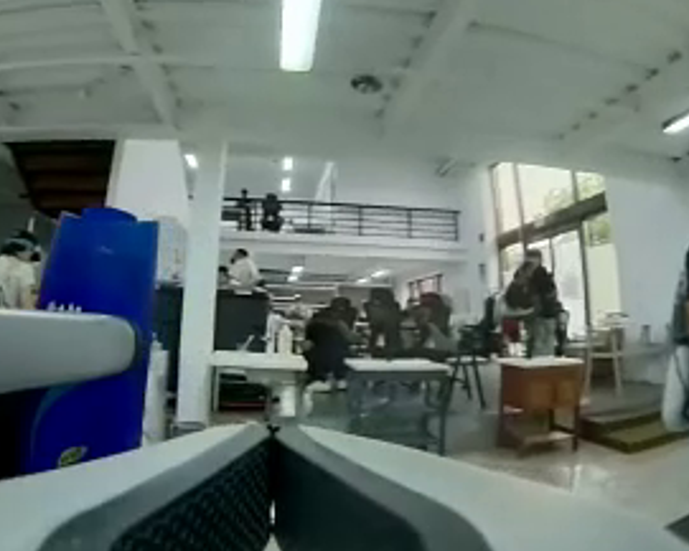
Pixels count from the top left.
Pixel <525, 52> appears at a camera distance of 2.3 metres.
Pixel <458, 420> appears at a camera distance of 3.4 metres.
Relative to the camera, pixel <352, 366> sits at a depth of 2.9 metres.
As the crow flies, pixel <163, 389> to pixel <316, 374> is 1.9 metres.
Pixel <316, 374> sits 4.1 metres from the camera.
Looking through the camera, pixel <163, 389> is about 2.5 metres away.
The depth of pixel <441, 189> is 5.8 metres.
